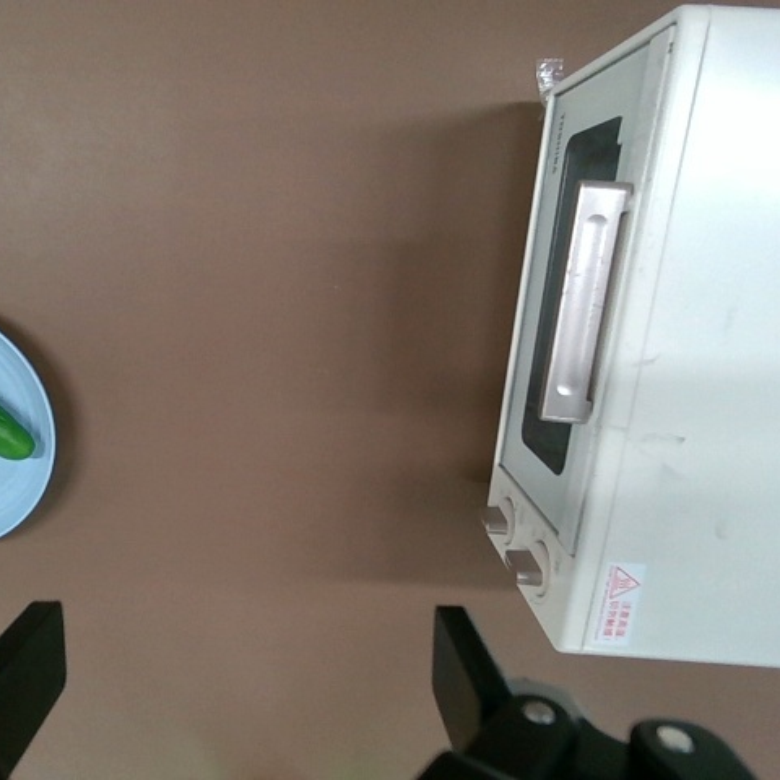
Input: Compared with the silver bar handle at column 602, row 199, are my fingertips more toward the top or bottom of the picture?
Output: bottom
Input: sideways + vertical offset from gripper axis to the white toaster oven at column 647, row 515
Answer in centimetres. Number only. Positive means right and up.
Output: [20, -4]
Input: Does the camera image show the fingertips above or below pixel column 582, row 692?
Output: above
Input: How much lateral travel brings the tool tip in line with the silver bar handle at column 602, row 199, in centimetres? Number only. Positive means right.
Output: 17
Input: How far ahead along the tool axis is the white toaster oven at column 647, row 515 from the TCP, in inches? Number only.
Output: 8
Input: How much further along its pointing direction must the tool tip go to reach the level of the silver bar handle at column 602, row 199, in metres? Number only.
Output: 0.19
